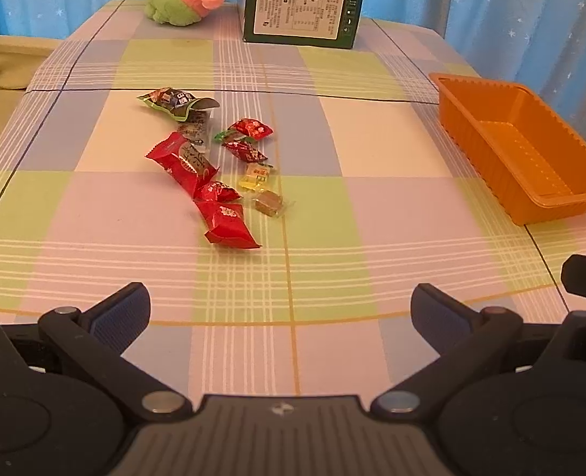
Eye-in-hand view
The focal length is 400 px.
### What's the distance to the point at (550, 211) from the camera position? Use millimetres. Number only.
391

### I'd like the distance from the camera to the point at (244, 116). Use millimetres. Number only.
489

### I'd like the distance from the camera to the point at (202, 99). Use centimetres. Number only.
42.1

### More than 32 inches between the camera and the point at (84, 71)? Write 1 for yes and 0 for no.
0

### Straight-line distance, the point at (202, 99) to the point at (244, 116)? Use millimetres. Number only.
78

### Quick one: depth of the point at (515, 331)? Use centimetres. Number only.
8.2

